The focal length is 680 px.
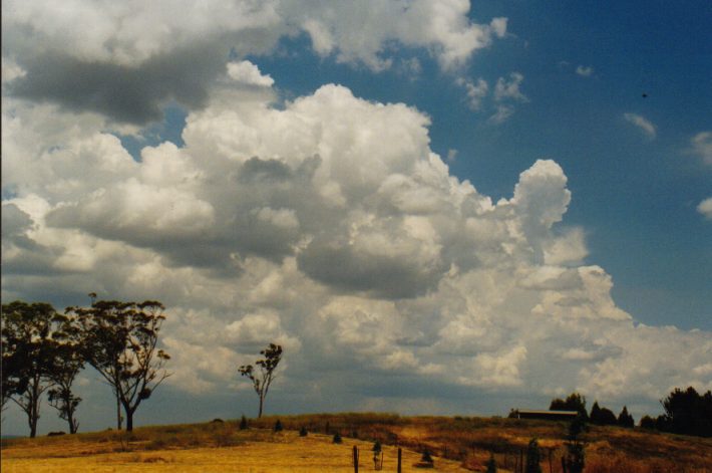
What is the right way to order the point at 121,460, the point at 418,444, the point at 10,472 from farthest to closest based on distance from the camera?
the point at 418,444
the point at 121,460
the point at 10,472

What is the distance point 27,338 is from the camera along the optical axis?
77.8 m

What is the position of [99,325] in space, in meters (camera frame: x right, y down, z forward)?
(-29.46, 10.26, 77.69)

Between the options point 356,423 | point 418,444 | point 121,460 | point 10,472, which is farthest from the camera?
point 356,423

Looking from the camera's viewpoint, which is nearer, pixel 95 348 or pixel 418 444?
pixel 418 444

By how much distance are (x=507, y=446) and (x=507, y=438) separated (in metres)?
4.75

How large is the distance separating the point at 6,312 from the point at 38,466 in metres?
39.5

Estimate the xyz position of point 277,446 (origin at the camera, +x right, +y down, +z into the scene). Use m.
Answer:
(-6.33, 16.85, 54.34)

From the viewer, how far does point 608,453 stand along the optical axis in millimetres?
57750

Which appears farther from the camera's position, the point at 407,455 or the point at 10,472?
the point at 407,455

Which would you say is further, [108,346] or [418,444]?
[108,346]

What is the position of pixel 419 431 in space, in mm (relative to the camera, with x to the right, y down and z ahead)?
(6390, 19522, 67812)

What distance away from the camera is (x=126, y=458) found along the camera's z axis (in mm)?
45844

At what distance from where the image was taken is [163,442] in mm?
55469

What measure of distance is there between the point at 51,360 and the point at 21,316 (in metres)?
6.46

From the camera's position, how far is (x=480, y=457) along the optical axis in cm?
5353

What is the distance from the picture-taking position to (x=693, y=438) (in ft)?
245

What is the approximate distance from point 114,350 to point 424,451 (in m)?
41.9

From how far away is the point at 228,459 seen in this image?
45.3 m

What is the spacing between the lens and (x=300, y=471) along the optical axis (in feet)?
129

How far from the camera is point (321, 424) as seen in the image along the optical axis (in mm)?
71750

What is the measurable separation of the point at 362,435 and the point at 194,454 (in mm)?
20278

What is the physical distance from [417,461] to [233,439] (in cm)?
1763
